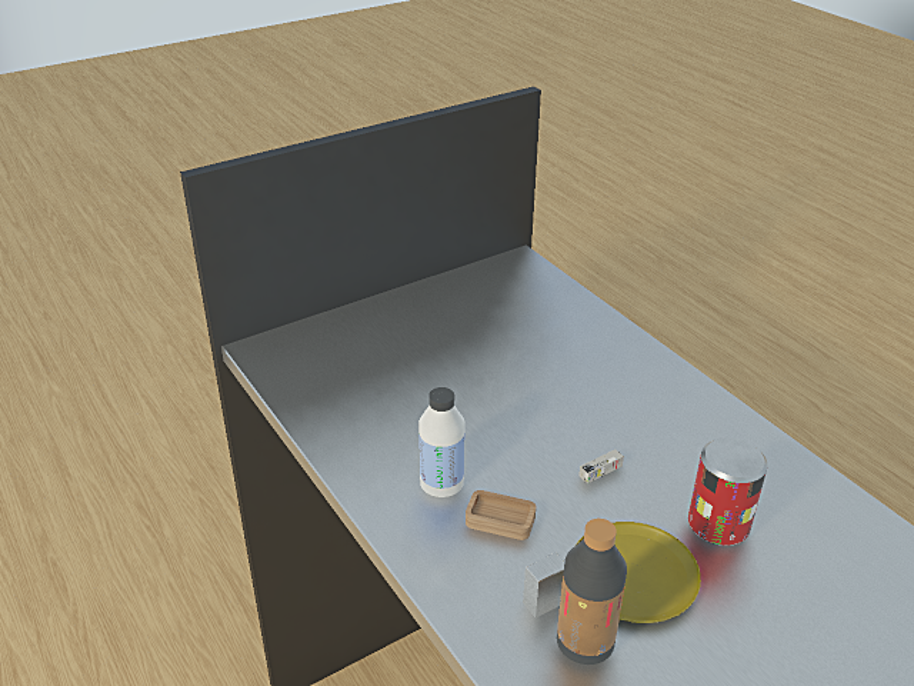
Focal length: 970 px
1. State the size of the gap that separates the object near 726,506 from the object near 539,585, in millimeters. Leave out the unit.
192
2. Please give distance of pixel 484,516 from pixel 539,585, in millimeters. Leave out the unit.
161
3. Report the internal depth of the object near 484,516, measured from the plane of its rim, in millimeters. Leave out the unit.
12
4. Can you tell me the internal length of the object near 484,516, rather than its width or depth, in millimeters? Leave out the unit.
67
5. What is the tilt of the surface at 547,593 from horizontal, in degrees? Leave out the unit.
90
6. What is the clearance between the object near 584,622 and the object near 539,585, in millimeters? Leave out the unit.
19
